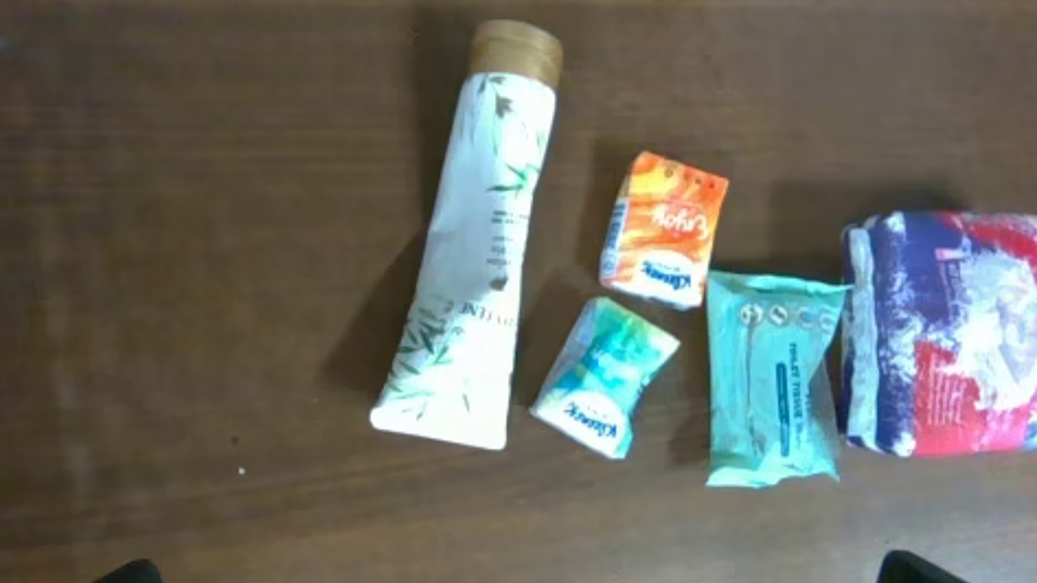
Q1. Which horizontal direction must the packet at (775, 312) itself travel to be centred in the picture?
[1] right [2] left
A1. [2]

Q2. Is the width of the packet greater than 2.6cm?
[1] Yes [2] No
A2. [1]

